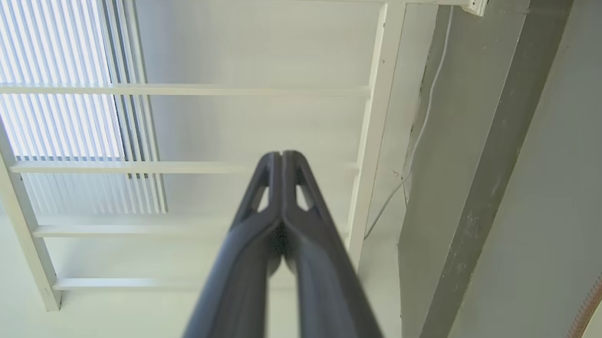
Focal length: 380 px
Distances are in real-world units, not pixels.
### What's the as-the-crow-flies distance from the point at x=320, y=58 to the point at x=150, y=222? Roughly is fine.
699 mm.

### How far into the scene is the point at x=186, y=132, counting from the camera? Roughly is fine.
1085 mm.

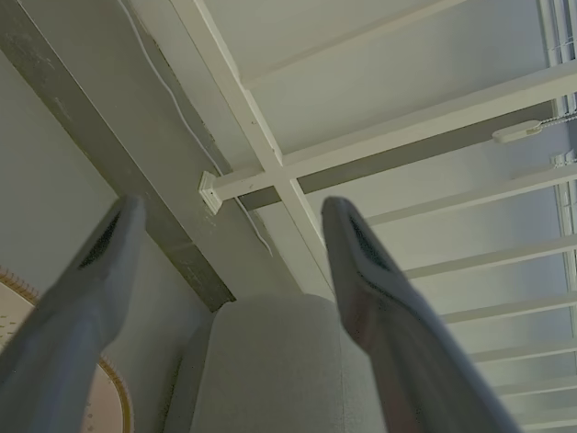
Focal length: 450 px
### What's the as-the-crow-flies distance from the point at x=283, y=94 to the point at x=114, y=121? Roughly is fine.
482 mm.

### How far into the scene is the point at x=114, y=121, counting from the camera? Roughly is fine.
699 mm.

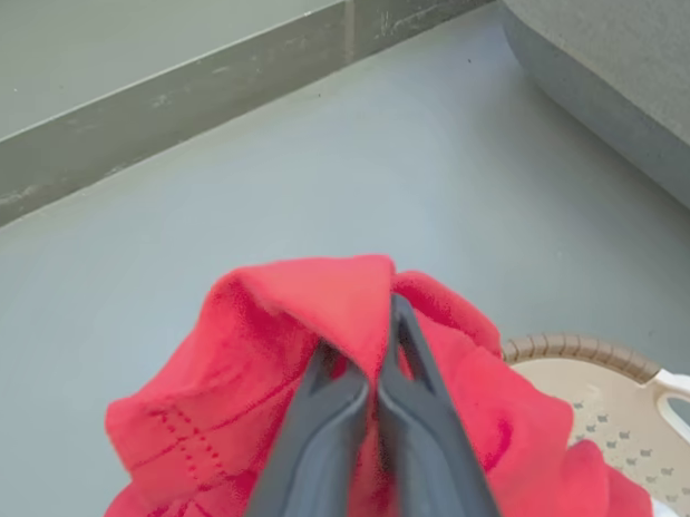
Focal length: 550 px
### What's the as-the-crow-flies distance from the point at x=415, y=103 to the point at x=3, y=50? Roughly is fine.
368 mm.

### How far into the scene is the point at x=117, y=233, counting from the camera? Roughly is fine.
449 mm.

